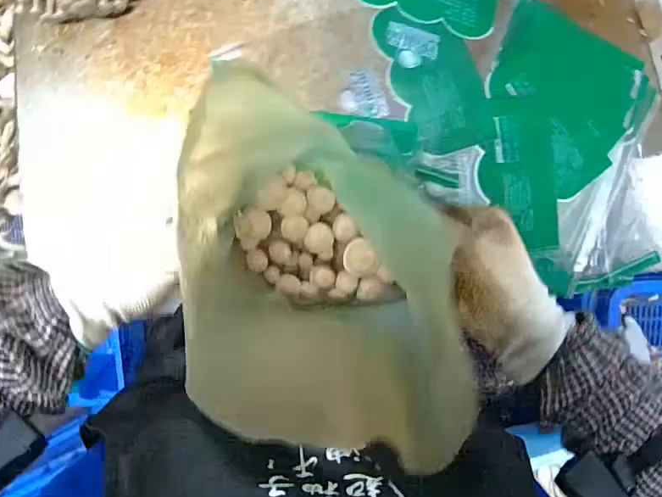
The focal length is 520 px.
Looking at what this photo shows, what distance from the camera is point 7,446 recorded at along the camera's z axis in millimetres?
258

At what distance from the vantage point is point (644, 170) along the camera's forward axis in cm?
65.1

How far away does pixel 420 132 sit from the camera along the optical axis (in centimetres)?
61.1

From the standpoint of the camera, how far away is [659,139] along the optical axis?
2.138 ft

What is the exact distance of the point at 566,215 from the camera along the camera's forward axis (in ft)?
2.143

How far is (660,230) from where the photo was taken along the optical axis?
671 millimetres

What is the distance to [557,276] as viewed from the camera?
66.5 centimetres

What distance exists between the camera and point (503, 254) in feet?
1.140

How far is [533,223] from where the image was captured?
0.650 metres
